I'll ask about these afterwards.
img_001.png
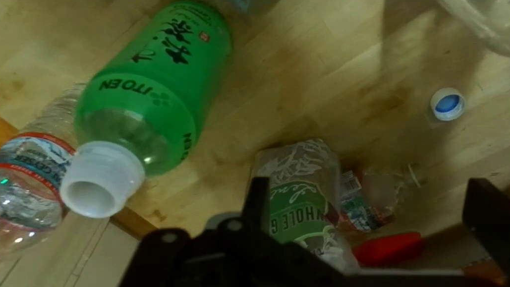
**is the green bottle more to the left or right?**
Left

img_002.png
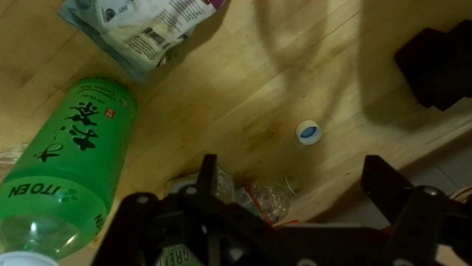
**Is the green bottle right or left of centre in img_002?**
Left

